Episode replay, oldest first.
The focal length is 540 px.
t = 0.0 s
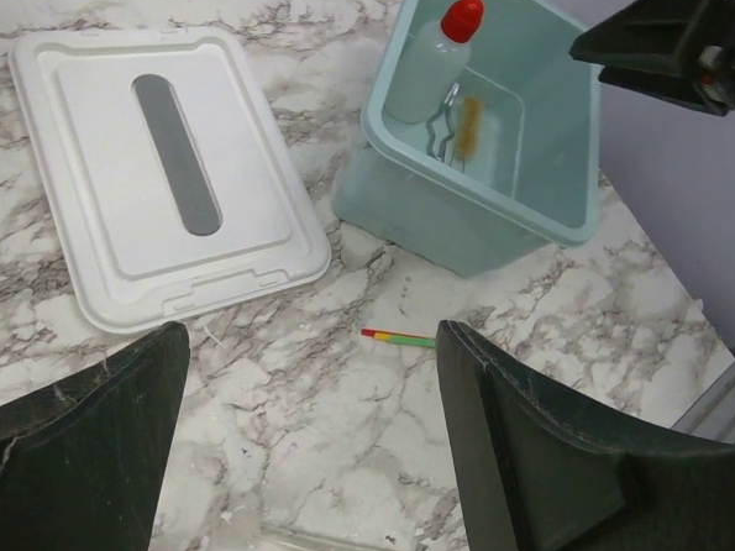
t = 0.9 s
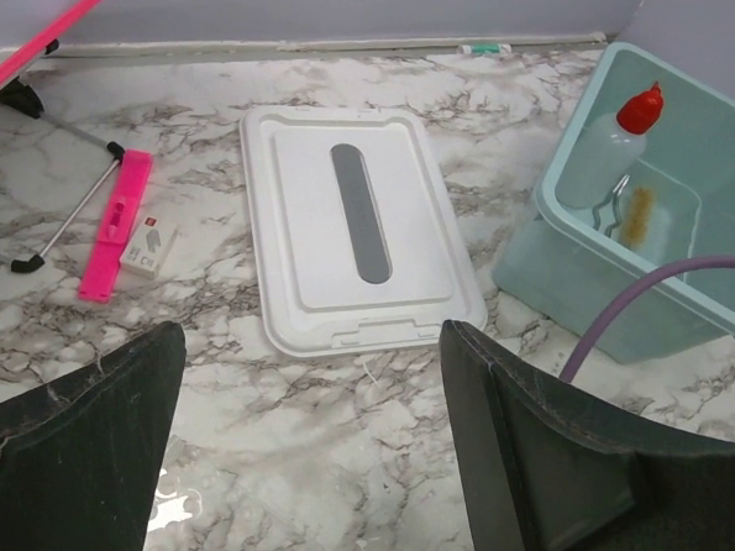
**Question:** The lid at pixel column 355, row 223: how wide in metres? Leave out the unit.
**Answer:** 0.211

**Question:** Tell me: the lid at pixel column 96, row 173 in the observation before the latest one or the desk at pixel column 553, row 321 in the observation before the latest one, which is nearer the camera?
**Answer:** lid

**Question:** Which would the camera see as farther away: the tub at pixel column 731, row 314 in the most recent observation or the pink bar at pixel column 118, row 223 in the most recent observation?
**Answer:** pink bar

